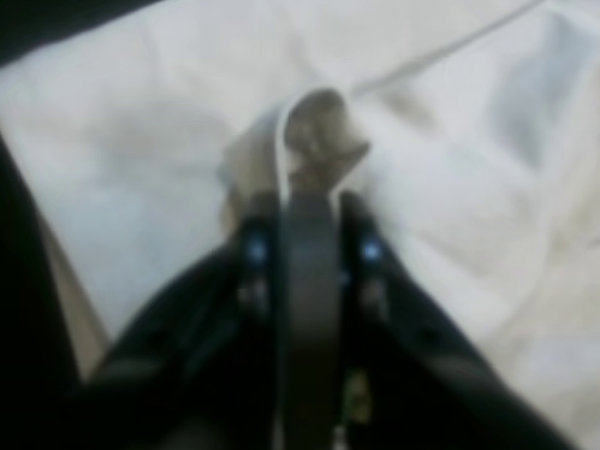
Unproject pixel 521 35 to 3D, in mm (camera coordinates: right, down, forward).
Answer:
(52, -45, 157)

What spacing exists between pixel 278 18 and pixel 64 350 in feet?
0.315

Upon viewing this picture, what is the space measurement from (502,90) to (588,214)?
3.6 cm

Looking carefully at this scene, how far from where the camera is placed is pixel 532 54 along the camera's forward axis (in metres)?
0.156

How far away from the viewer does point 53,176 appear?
0.519 feet

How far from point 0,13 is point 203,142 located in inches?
2.29

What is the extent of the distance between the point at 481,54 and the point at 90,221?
101 mm

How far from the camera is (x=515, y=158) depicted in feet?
0.480

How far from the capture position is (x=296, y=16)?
0.159 meters

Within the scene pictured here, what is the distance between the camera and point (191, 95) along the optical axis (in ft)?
0.513

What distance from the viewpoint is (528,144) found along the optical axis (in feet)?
0.484

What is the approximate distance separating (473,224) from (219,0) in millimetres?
79

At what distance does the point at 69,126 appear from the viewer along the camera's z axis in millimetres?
157

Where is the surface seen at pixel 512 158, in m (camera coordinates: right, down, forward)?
(0.047, -0.015, 0.146)

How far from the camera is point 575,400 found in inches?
6.19

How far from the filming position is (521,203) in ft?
0.468

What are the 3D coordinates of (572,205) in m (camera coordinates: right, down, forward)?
(0.063, -0.004, 0.152)

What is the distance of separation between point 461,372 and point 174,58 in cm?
11.0
